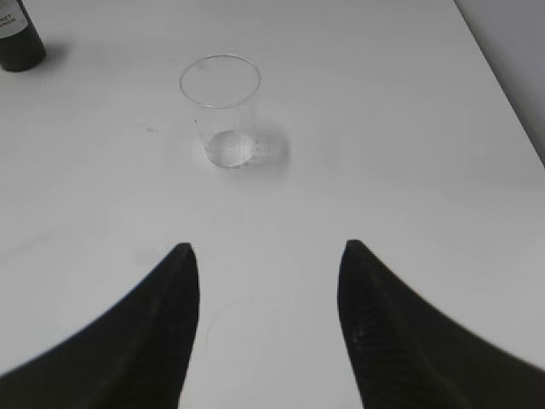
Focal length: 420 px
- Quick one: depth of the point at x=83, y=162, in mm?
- 431mm
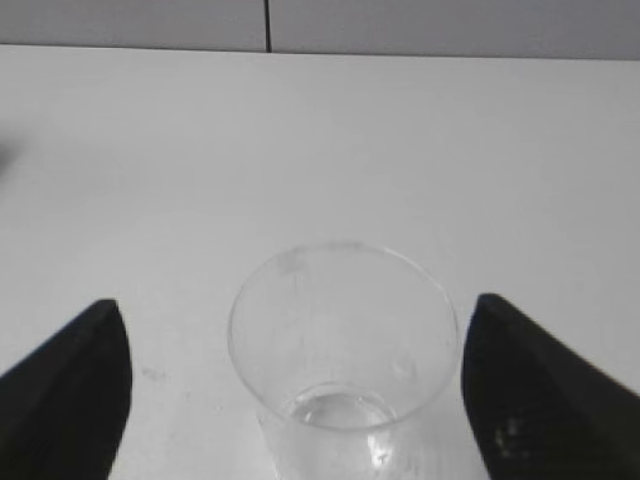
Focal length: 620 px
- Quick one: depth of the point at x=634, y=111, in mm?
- 421mm
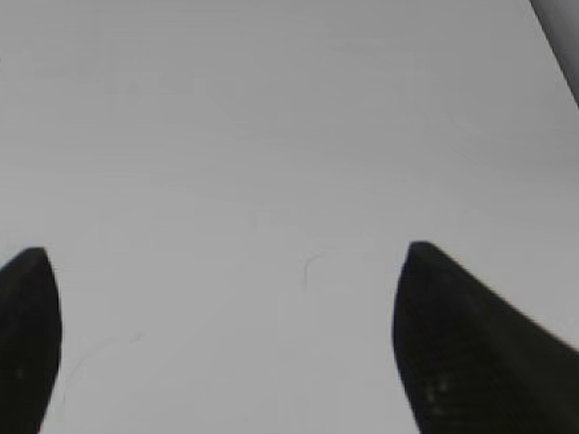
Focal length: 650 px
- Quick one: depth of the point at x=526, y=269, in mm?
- 393mm
